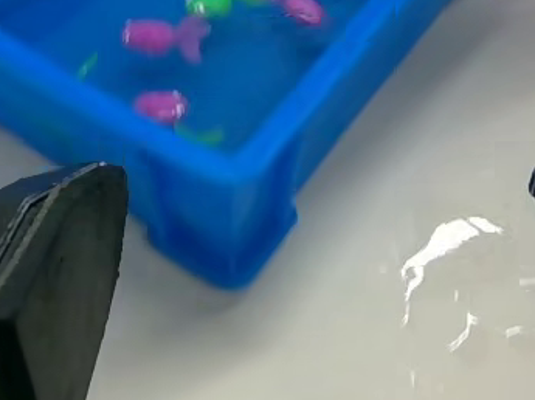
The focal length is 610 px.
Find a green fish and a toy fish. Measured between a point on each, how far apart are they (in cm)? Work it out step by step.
Green fish: at (214, 2), depth ≈ 28.7 cm
Toy fish: at (146, 36), depth ≈ 26.9 cm
Gap across the image ≈ 3.5 cm
Depth gap = 28.7 − 26.9 = 1.8 cm
Total distance = √(gap across the image² + depth gap²) = √(3.5² + 1.8²) = 3.9 cm
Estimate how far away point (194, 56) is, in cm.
27.4
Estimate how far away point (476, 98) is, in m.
0.31
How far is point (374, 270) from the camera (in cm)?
25.4
